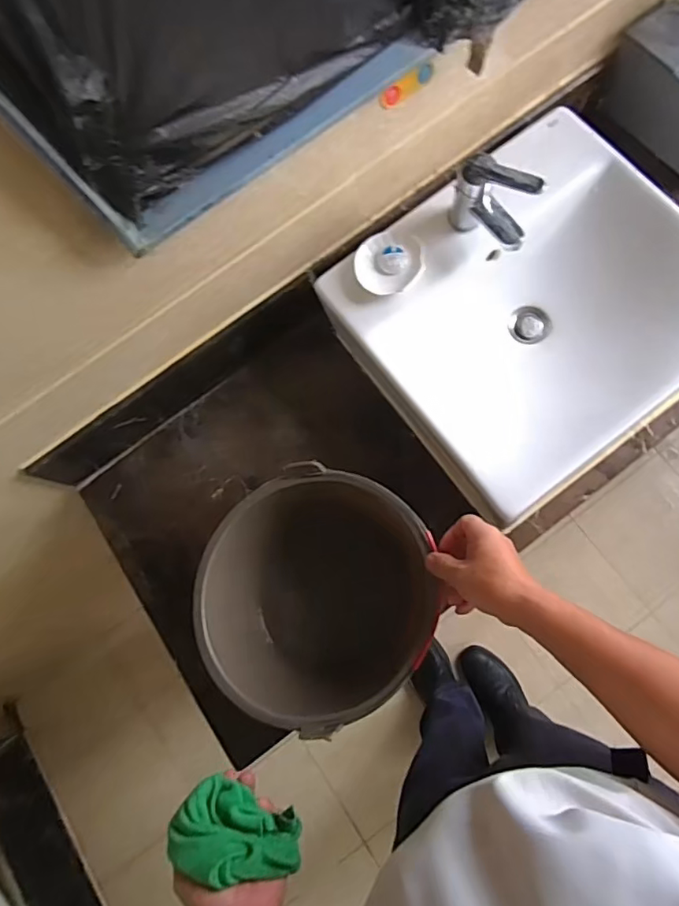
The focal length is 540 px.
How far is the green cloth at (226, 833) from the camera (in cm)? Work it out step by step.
Edges: (166, 831), (302, 831)
Real span ≈ 13.4 cm
Apparent span = 302 - 166 = 136 px
Depth = focal length · real span / apparent span = 540 · 13.4 / 136 = 53.2 cm
